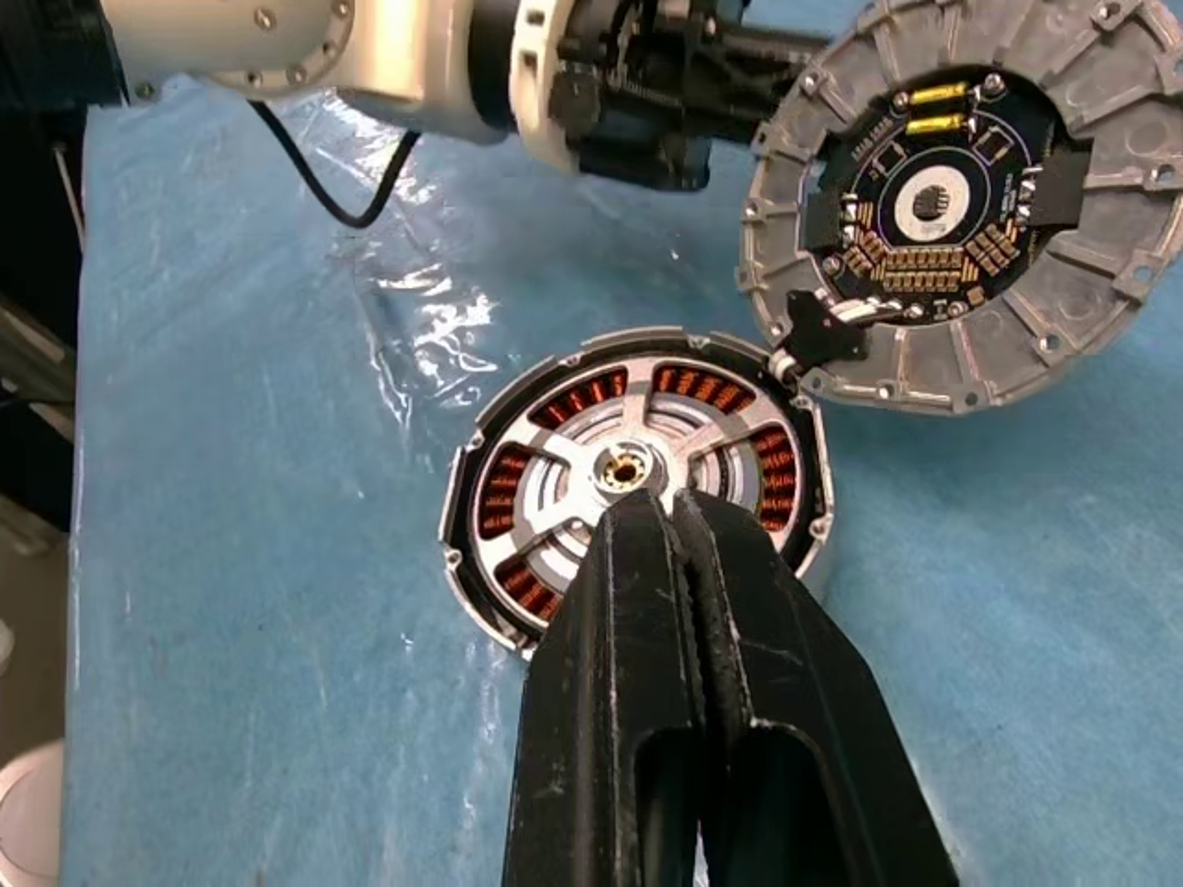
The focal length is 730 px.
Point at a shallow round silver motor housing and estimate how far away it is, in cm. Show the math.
Location: (662, 411)
Opposite edges: (444, 518), (825, 443)
Size in the image = sqrt((825 - 444)**2 + (518 - 443)**2) = 388 px
Real size ~ 9.0 cm
Depth = focal length * real size / size in the image = 730 * 9.0 / 388 = 16.9 cm
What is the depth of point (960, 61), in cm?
14.6
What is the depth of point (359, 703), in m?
0.190
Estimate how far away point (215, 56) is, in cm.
20.1
